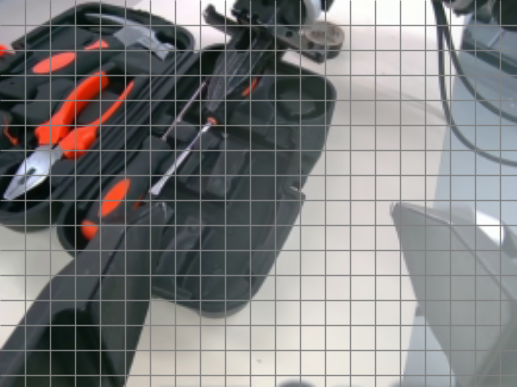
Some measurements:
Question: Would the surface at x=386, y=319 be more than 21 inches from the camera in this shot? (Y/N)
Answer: N

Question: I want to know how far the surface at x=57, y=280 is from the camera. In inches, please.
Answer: 2.4

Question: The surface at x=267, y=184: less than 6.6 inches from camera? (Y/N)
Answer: N

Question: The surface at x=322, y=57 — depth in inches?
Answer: 10.2

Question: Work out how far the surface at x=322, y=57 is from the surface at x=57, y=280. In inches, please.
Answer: 9.7

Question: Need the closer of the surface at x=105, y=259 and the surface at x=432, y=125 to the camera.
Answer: surface at x=105, y=259

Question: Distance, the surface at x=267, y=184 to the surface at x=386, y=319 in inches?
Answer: 5.0

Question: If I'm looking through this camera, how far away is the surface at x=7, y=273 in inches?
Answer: 8.4

